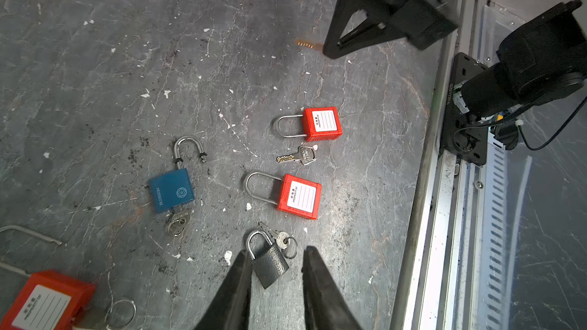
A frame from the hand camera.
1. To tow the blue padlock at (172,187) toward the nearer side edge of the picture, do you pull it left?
yes
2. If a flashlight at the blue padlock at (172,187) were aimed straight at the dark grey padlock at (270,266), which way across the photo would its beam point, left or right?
right
